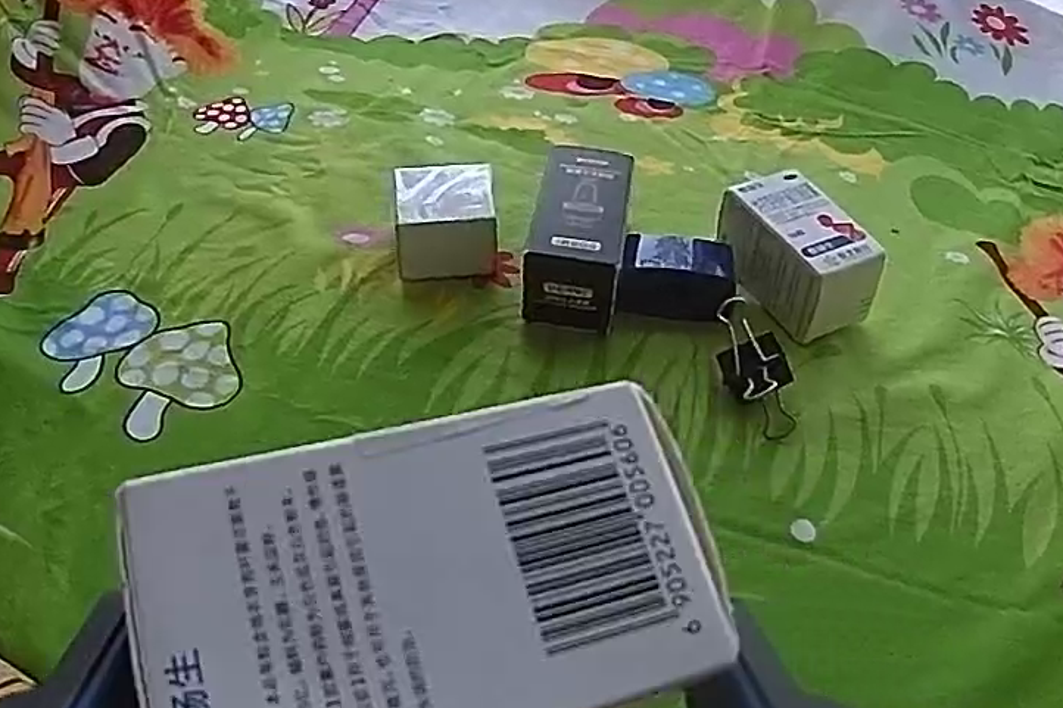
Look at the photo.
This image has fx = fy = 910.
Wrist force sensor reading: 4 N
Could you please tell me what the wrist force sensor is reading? It reads 4 N.
Which of the silver box seen at (445, 220) and the white barcoded medicine box seen at (412, 585) is at the greater distance from the camera? silver box
Estimate the black box seen at (577, 239)'s real width, not how big it looks in the image. Give it in mm. Digits only. 39
Estimate the distance from the camera to the black binder clip seen at (758, 371). Give it in mm. Digits only. 334
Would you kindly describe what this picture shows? A gripper holds a white box with a barcode over a green cartoon-patterned cloth, where several small boxes and a black binder clip are set out.
How wide must the gripper open to fit around the silver box seen at (445, 220)? Give it in mm. Digits only. 43
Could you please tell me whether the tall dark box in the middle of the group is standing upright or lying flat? The tall dark box is standing upright.
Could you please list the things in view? Several small boxes, a binder clip, a cartoon cloth and a gripper
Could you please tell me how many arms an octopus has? An octopus has eight arms.
